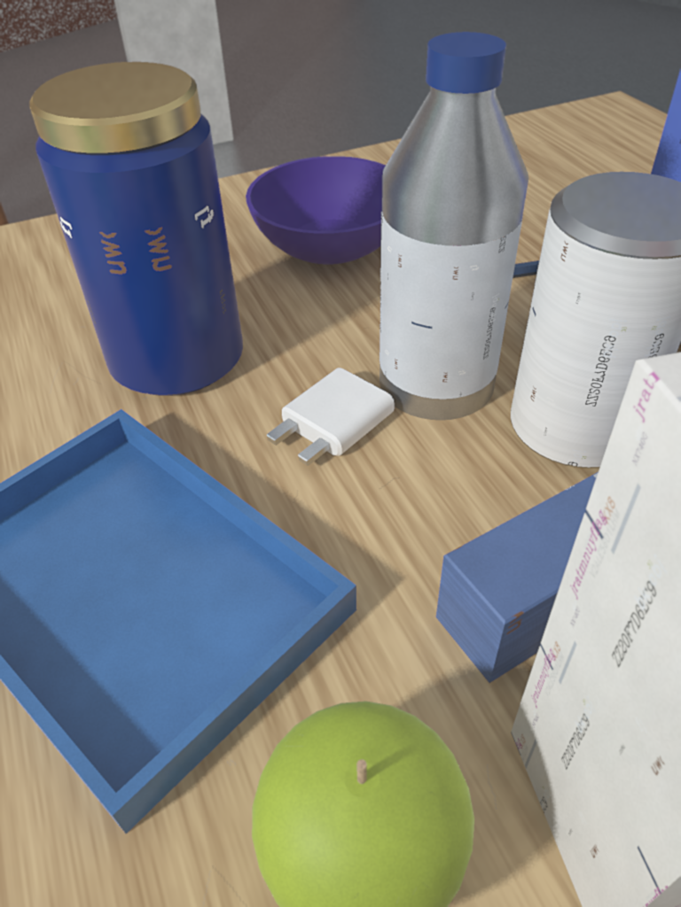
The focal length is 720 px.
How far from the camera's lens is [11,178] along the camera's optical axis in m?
2.189

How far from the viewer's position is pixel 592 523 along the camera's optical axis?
17.1 cm

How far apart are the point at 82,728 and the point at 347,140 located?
2334 mm

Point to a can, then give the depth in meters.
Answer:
(598, 310), 0.288 meters

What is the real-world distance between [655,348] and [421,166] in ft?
0.400

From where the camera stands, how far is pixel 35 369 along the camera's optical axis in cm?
41.9

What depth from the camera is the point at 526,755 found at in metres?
0.251

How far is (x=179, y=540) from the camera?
0.325m

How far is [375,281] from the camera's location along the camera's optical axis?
0.474 m

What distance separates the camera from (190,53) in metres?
2.118

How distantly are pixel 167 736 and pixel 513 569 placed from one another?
0.457ft

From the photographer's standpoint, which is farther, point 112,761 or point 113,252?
point 113,252

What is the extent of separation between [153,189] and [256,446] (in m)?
0.130

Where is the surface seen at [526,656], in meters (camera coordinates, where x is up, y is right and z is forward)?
(-0.079, 0.072, 0.280)

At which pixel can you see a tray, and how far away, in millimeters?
(147, 609), 301 millimeters

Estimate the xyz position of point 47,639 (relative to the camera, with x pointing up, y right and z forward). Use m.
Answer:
(-0.075, -0.118, 0.292)

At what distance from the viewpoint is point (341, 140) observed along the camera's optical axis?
232.0 cm

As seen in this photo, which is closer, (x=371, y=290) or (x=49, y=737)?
(x=49, y=737)

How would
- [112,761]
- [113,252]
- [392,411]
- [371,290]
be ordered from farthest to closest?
1. [371,290]
2. [392,411]
3. [113,252]
4. [112,761]
